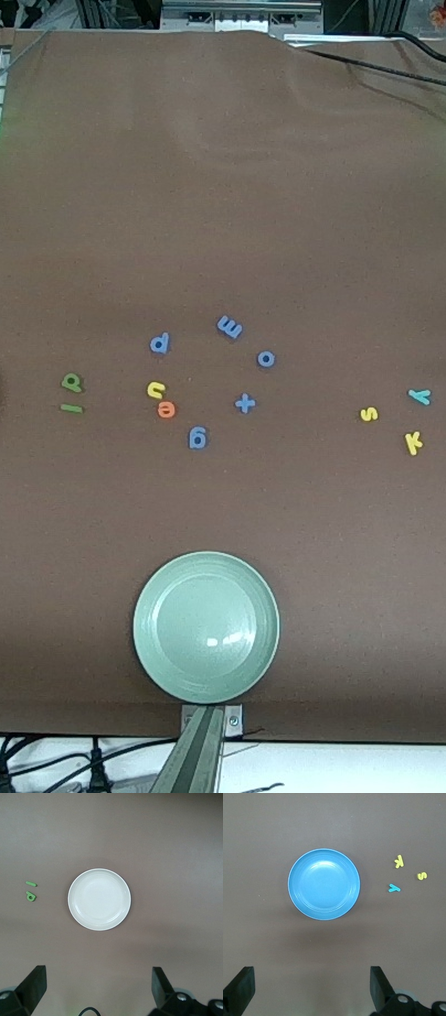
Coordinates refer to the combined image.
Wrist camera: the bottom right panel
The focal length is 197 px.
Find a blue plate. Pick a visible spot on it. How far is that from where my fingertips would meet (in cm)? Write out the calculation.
Where the fingertips would meet: pixel (313, 970), depth ≈ 16.4 cm
Blue plate: pixel (324, 884), depth ≈ 55.9 cm
Ahead = object depth - fingertip depth = 55.9 - 16.4 = 39.5 cm
Right of the fingertips ≈ 0.7 cm
Down from the fingertips ≈ -9.7 cm
Straight-line distance = √(ahead² + right² + down²) = √(39.5² + 0.7² + (-9.7)²) = 40.7 cm
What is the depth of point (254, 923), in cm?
58.9
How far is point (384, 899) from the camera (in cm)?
56.9
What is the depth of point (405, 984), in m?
0.615
